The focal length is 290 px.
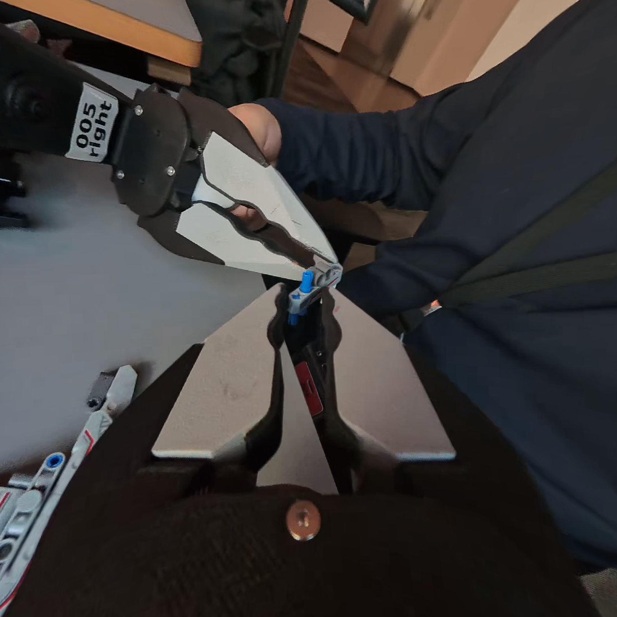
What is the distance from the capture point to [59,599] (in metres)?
0.04

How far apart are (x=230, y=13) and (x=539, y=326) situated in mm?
1129

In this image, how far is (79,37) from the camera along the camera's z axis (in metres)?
0.40

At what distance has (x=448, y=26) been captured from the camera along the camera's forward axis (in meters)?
4.05

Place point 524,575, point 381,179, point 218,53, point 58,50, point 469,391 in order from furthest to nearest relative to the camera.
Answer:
point 218,53 → point 58,50 → point 381,179 → point 469,391 → point 524,575

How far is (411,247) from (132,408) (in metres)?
0.27

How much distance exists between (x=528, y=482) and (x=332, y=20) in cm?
579.8

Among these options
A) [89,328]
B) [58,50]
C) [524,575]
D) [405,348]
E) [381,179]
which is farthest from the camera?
[58,50]

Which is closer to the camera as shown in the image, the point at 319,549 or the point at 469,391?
the point at 319,549

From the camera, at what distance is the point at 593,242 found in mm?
180

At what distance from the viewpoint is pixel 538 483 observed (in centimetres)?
19.7

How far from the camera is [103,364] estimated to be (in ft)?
0.59

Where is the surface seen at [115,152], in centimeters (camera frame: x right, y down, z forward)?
(-12.4, -10.1, 19.1)

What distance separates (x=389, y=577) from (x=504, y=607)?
16 mm

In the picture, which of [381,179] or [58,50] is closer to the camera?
[381,179]

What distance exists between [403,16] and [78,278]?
6.03 metres

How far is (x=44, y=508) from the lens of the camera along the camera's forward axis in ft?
0.40

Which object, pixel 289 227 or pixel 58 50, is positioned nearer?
pixel 289 227

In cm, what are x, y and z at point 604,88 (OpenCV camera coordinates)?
(19.3, -14.3, 19.5)

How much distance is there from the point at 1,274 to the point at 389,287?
28.9 cm

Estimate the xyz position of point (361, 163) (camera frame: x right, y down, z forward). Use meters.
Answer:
(0.062, -0.171, 0.350)

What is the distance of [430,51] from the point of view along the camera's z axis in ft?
14.04

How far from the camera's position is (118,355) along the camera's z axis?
0.19 m
